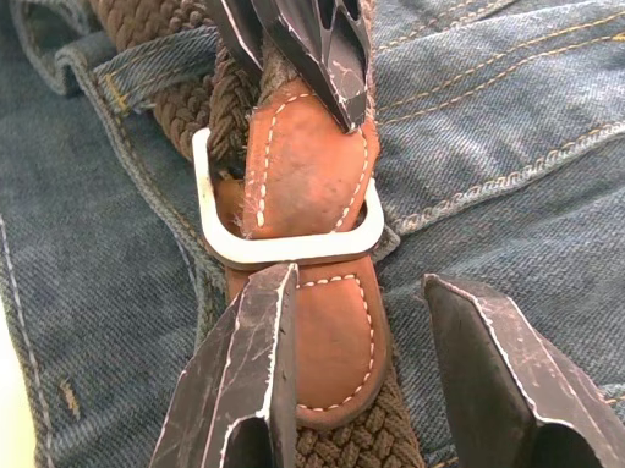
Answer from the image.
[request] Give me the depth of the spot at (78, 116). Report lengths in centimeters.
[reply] 14.9 centimeters
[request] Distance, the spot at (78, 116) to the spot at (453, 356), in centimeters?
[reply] 13.0 centimeters
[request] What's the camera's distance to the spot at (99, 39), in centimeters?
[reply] 13.8 centimeters
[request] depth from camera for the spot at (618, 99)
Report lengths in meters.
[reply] 0.131 meters
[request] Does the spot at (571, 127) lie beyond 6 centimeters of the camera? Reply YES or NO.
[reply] YES
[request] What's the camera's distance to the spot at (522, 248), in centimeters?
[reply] 11.4 centimeters
